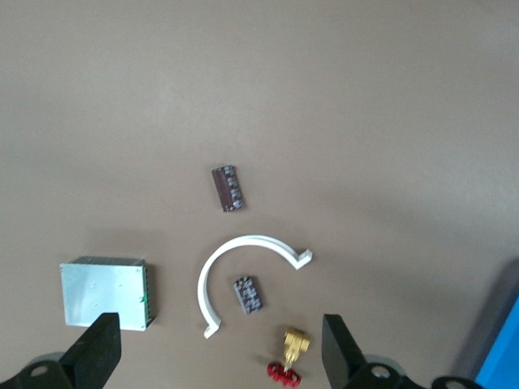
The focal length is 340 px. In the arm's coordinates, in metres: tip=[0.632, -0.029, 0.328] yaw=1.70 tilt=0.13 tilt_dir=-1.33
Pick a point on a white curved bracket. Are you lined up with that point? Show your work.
White curved bracket: at (298, 260)
Spot straight below the gripper: (266, 222)
Gap right in the picture ≈ 0.044 m
Gap up in the picture ≈ -0.050 m
Picture right, in the arm's axes = (cos(yaw), sin(yaw)) = (cos(1.70), sin(1.70)) = (-0.129, 0.992)
Picture up, in the arm's axes = (-sin(yaw), cos(yaw)) = (-0.992, -0.129)
Move = gap right · picture right + gap up · picture up = 0.044 · (-0.129, 0.992) + (-0.050) · (-0.992, -0.129) = (0.044, 0.050) m
New position = tip + move = (0.632, -0.029) + (0.044, 0.050) = (0.676, 0.021) m
Length of the move = √(0.044² + 0.050²) = 0.067 m
Lined up (within 0.02 m)? 0.067 ≥ 0.02, so no
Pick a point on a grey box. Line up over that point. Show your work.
Grey box: at (99, 283)
Spot straight below the gripper: (266, 222)
Gap right in the picture ≈ -0.245 m
Gap up in the picture ≈ -0.087 m
Picture right, in the arm's axes = (cos(yaw), sin(yaw)) = (cos(1.70), sin(1.70)) = (-0.129, 0.992)
Picture up, in the arm's axes = (-sin(yaw), cos(yaw)) = (-0.992, -0.129)
Move = gap right · picture right + gap up · picture up = -0.245 · (-0.129, 0.992) + (-0.087) · (-0.992, -0.129) = (0.118, -0.232) m
New position = tip + move = (0.632, -0.029) + (0.118, -0.232) = (0.750, -0.261) m
Length of the move = √(0.118² + (-0.232)²) = 0.260 m
Lined up to begin with (within 0.02 m)? 0.260 ≥ 0.02, so no
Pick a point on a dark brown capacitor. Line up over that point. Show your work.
Dark brown capacitor: at (225, 177)
Spot straight below the gripper: (266, 222)
Gap right in the picture ≈ -0.053 m
Gap up in the picture ≈ 0.065 m
Picture right, in the arm's axes = (cos(yaw), sin(yaw)) = (cos(1.70), sin(1.70)) = (-0.129, 0.992)
Picture up, in the arm's axes = (-sin(yaw), cos(yaw)) = (-0.992, -0.129)
Move = gap right · picture right + gap up · picture up = -0.053 · (-0.129, 0.992) + 0.065 · (-0.992, -0.129) = (-0.058, -0.061) m
New position = tip + move = (0.632, -0.029) + (-0.058, -0.061) = (0.574, -0.090) m
Length of the move = √((-0.058)² + (-0.061)²) = 0.084 m
Lined up to begin with (within 0.02 m)? 0.084 ≥ 0.02, so no
